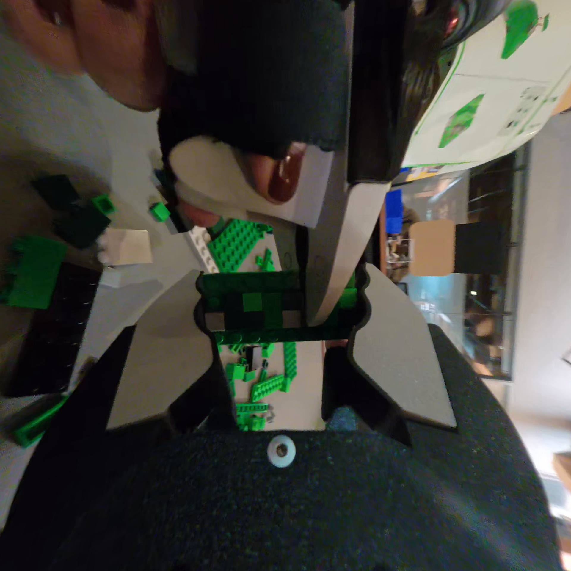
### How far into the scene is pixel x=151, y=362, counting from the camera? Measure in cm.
7.3 centimetres

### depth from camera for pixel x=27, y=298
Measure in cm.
8.0 centimetres

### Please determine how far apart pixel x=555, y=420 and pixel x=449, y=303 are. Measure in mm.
1951 millimetres

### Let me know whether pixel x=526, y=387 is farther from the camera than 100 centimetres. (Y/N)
Y

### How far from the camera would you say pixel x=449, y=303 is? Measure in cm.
343.2 centimetres

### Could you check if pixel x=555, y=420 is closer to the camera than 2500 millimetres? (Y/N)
N

